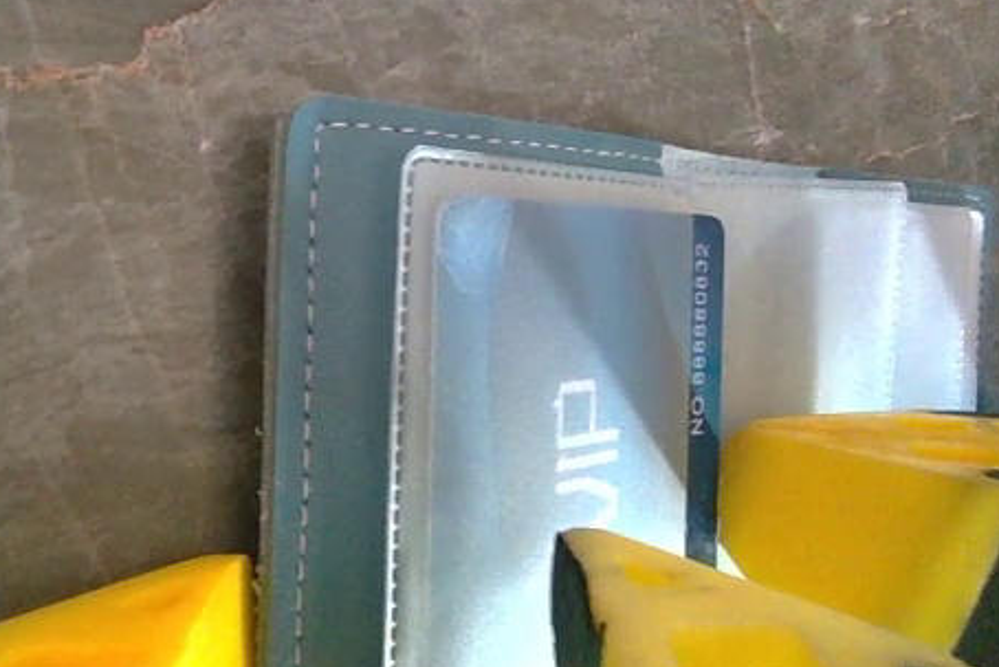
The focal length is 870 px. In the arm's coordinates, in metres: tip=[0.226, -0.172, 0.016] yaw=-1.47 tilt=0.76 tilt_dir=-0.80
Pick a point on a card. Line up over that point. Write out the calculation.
Card: at (557, 390)
Where the gripper would land: (410, 576)
Gap right in the picture: about 0.022 m
Gap up in the picture: about 0.018 m
Picture right, in the arm's axes = (cos(yaw), sin(yaw)) = (cos(-1.47), sin(-1.47)) = (0.101, -0.995)
Picture up, in the arm's axes = (-sin(yaw), cos(yaw)) = (0.995, 0.101)
Move = gap right * picture right + gap up * picture up = 0.022 * (0.101, -0.995) + 0.018 * (0.995, 0.101) = (0.020, -0.020) m
New position = tip + move = (0.226, -0.172) + (0.020, -0.020) = (0.246, -0.192) m
Distance to move = sqrt(0.020^2 + (-0.020)^2) = 0.028 m
Already lined up (within 0.02 m)? 0.028 >= 0.02, so no
